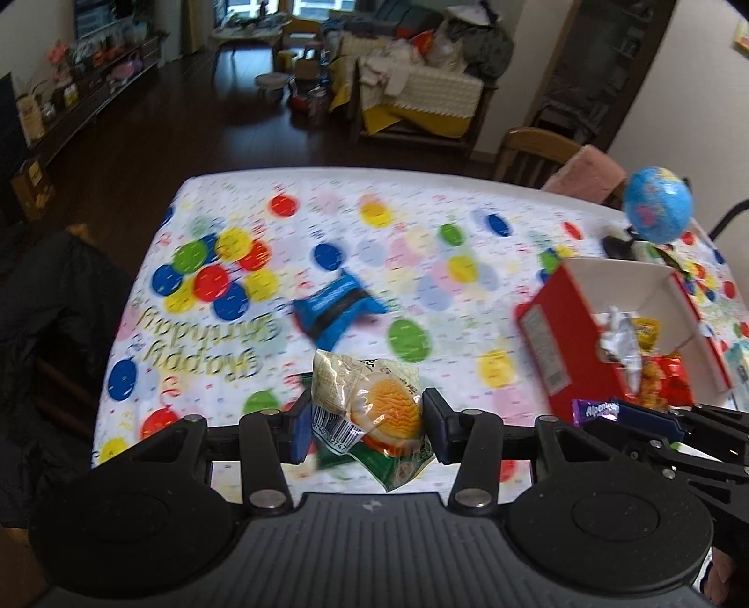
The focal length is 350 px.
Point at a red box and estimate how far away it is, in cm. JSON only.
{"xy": [560, 322], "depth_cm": 32.4}
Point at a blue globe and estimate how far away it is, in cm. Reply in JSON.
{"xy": [656, 199], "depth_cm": 39.7}
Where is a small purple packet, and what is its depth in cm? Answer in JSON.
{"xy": [583, 410], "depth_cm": 17.4}
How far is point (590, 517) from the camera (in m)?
0.047
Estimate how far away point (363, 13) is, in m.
3.040
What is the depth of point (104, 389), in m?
0.263
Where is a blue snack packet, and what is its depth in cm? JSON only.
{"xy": [328, 311], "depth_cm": 32.4}
